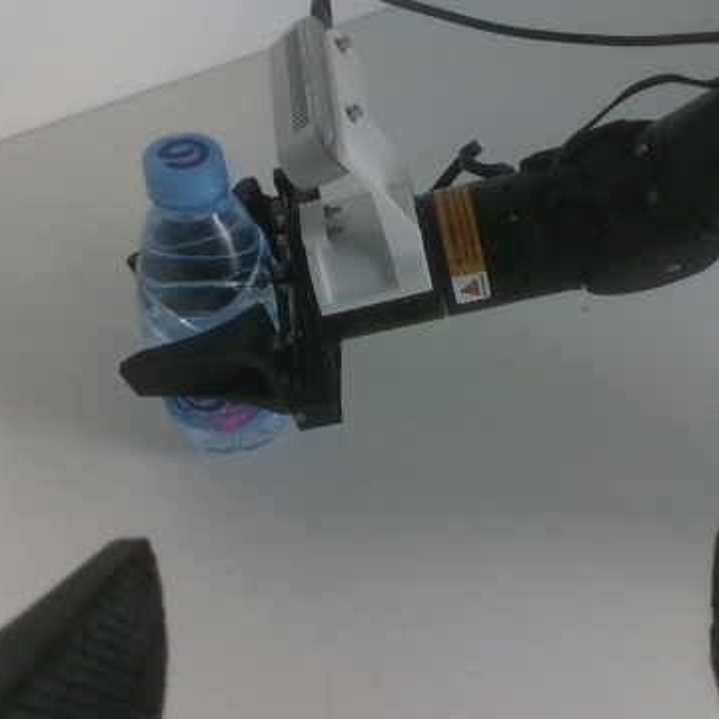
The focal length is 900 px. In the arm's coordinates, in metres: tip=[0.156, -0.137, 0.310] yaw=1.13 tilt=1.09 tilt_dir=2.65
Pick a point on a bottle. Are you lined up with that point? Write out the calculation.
Bottle: at (206, 260)
Going straight down, the gripper lands: below the image
Gap right in the image ≈ -0.078 m
Gap up in the image ≈ 0.231 m
Image right, in the arm's axes = (cos(yaw), sin(yaw)) = (cos(1.13), sin(1.13)) = (0.427, 0.904)
Image up, in the arm's axes = (-sin(yaw), cos(yaw)) = (-0.904, 0.427)
Move = gap right × image right + gap up × image up = -0.078 × (0.427, 0.904) + 0.231 × (-0.904, 0.427) = (-0.242, 0.028) m
Goal = tip + move = (0.156, -0.137) + (-0.242, 0.028) = (-0.086, -0.109) m
Distance to move = √((-0.242)² + 0.028²) = 0.244 m
Lined up (within 0.02 m)? 0.244 ≥ 0.02, so no
